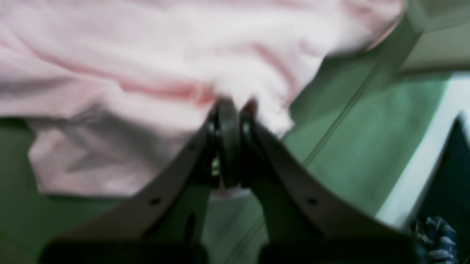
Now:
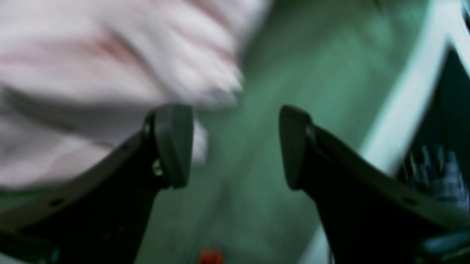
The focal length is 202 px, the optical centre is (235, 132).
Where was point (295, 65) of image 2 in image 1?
[336, 123]
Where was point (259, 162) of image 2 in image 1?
hidden
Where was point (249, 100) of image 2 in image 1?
[294, 146]
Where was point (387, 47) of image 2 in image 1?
[411, 123]
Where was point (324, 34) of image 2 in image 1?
[363, 102]
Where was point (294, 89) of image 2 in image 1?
[332, 143]
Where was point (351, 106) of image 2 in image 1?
[375, 167]
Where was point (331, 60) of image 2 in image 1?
[365, 125]
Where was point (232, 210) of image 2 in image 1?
[257, 243]
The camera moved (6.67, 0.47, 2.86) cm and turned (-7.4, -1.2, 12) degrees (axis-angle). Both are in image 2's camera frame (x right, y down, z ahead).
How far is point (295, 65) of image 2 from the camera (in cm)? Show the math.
Match in image 1: (336, 123)
Lens distortion: small
Corrected for the turn = (336, 123) rotated by (7.4, 1.2, -12) degrees = (337, 74)
Shift in x = 337 - 295 = 42 px
Pixels from centre = 337 - 235 = 102 px
Depth = (focal length * move right - pixels from centre * move ahead) / shift = (202 * 6.67 - 102 * 2.86) / 42 = (1347.34 - 291.72) / 42 = 1055.62 / 42 = 25.1 cm
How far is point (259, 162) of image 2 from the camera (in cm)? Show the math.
Match in image 1: hidden, so can't triangulate
Depth by eye ≈ 25.8 cm
